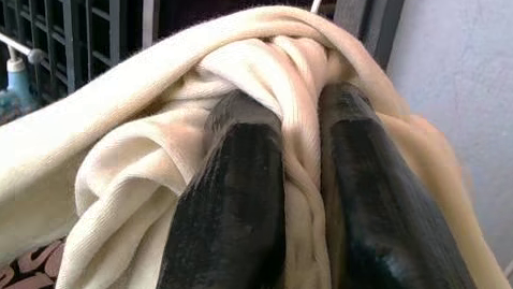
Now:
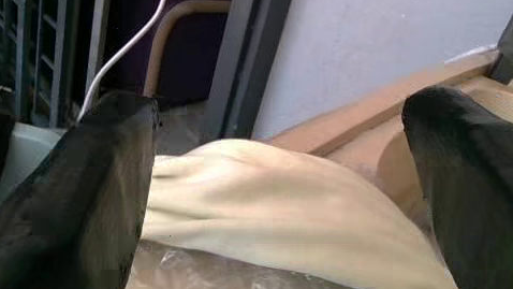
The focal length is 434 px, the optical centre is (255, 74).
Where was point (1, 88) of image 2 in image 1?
hidden
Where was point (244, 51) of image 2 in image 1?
hidden
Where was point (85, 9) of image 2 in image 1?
[134, 39]
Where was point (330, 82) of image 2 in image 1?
[464, 93]
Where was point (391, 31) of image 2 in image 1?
out of view
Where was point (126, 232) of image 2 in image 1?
on the gripper
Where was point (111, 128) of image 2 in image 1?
on the gripper
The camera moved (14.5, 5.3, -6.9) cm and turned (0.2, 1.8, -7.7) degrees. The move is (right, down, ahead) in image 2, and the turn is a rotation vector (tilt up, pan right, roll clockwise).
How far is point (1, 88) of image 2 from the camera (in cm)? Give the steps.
Match in image 1: hidden, so can't triangulate
Depth: about 151.1 cm
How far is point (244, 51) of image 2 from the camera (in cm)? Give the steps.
Match in image 1: hidden, so can't triangulate
Depth: about 71.2 cm
